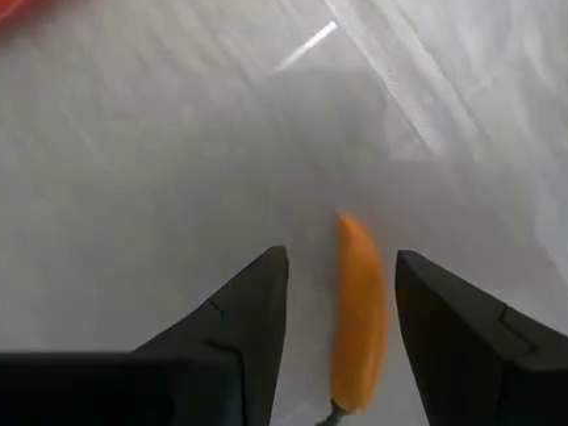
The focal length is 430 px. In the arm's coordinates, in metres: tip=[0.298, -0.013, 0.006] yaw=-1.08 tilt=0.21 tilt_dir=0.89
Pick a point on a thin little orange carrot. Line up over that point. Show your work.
Thin little orange carrot: pixel (356, 310)
Going straight down, the gripper lands at: (345, 259)
Error right in the image ≈ 0.004 m
Error up in the image ≈ -0.014 m
Image right, in the arm's axes = (cos(yaw), sin(yaw)) = (cos(-1.08), sin(-1.08)) = (0.471, -0.882)
Image up, in the arm's axes = (-sin(yaw), cos(yaw)) = (0.882, 0.471)
Move = error right × image right + error up × image up = 0.004 × (0.471, -0.882) + (-0.014) × (0.882, 0.471) = (-0.010, -0.010) m
New position = tip + move = (0.298, -0.013) + (-0.010, -0.010) = (0.288, -0.023) m
Distance to move = √((-0.010)² + (-0.010)²) = 0.014 m
Lined up to begin with (within 0.02 m)? 0.014 < 0.02, so yes
